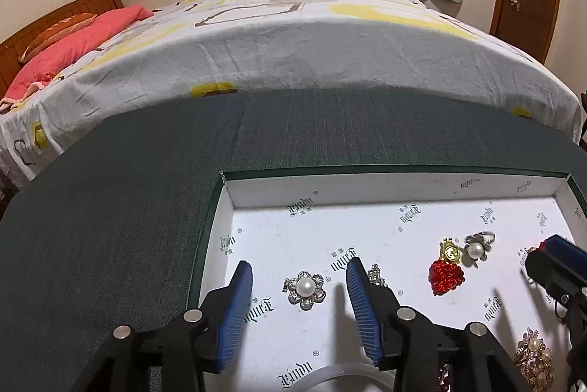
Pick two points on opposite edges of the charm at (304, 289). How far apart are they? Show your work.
Real size ≈ 2.3 cm
Endpoints: (288, 300), (323, 278)
Size in the image = √((323 - 288)² + (300 - 278)²) = 41 px
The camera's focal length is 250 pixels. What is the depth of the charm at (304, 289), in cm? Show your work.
Distance from the camera = focal length × real size / size in the image = 250 × 2.3 / 41 = 14.0 cm
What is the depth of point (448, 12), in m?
1.17
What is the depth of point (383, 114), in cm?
27.8
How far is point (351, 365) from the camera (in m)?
0.11
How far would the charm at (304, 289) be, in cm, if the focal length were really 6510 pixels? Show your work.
Distance from the camera = focal length × real size / size in the image = 6510 × 2.3 / 41 = 365.2 cm
